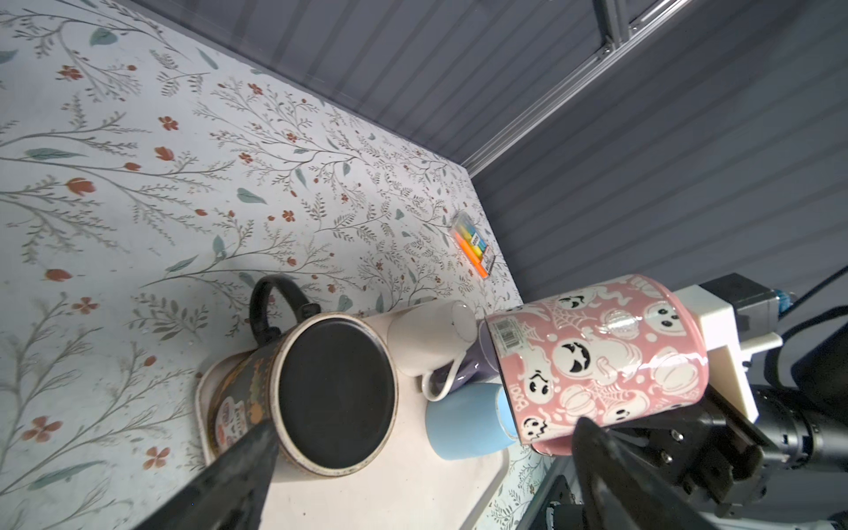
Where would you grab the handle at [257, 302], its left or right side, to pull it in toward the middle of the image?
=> right
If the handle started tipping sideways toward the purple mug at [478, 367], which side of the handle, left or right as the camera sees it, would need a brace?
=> right
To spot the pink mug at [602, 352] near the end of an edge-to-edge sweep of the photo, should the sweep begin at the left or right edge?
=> left
